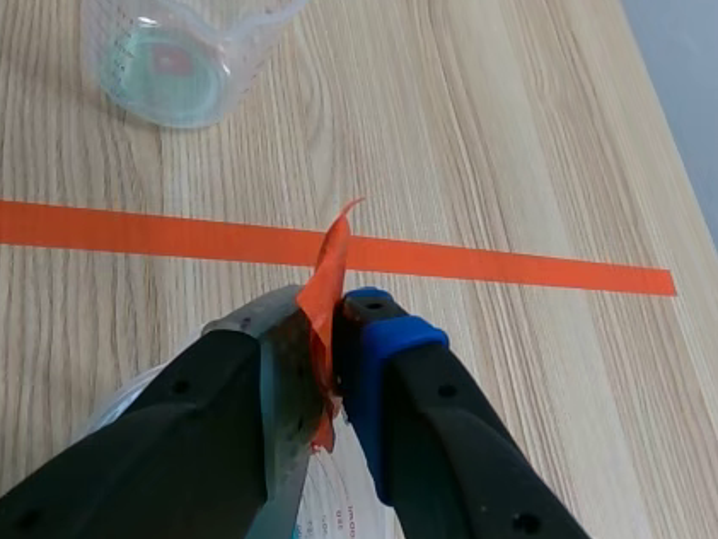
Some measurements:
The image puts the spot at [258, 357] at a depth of 0.102 m.
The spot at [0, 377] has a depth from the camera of 0.250 m.
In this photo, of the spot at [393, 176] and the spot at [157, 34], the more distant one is the spot at [393, 176].
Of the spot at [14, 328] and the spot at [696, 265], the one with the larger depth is the spot at [696, 265].
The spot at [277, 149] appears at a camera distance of 0.354 m.
